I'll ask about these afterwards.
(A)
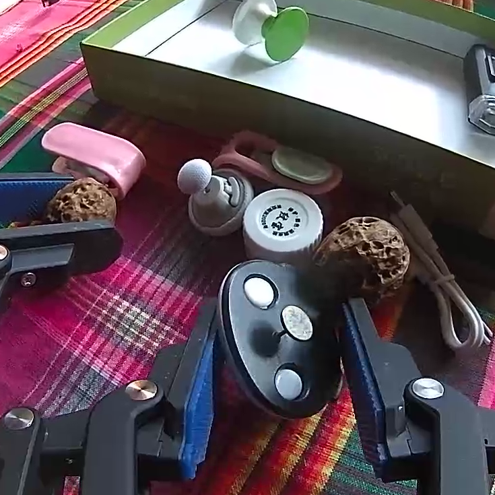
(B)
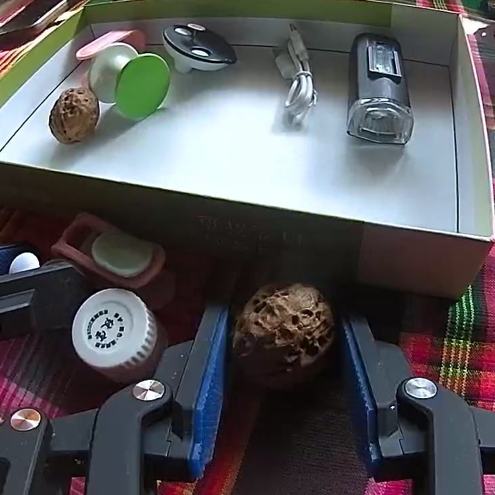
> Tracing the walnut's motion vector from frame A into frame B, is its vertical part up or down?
up
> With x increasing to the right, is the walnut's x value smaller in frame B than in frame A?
yes
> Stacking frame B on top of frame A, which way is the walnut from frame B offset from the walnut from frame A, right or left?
left
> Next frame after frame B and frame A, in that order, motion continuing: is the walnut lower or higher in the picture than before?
lower
